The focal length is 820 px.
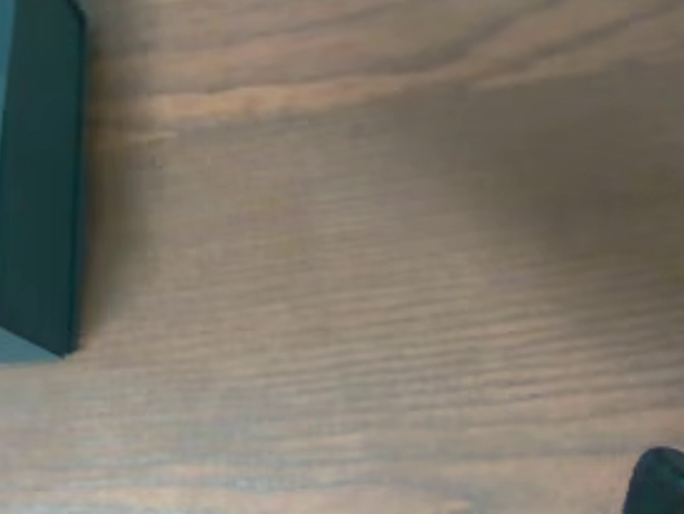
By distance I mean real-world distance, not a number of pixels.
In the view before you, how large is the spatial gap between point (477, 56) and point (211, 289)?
16.4 centimetres

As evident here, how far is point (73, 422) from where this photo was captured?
13.68 inches

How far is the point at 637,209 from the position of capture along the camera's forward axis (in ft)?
1.19

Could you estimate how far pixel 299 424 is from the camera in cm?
34.2

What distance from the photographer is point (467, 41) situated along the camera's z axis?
1.284 feet

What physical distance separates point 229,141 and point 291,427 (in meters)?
0.14

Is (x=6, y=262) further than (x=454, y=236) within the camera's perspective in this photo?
No

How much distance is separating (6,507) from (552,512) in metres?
0.22

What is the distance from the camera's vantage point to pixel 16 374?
35.5 cm

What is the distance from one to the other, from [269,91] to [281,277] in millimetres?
93

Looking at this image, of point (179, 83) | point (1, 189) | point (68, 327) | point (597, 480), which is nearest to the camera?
point (1, 189)

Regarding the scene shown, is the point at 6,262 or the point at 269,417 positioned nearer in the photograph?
the point at 6,262

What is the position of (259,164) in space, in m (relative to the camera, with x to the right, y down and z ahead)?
(-0.040, -0.044, 0.379)

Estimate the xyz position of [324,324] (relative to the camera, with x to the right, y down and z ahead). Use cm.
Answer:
(-0.9, 2.9, 35.4)

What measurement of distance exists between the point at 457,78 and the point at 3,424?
10.24 inches

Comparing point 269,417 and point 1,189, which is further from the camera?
point 269,417

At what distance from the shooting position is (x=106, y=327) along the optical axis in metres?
0.36

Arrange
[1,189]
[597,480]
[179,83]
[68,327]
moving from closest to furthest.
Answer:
[1,189] → [597,480] → [68,327] → [179,83]

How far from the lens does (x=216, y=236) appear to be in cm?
36.9

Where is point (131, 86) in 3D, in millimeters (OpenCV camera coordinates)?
(-106, -86, 396)

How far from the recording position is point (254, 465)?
0.34 meters

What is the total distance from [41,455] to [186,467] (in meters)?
0.07

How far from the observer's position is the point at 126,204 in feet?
1.24
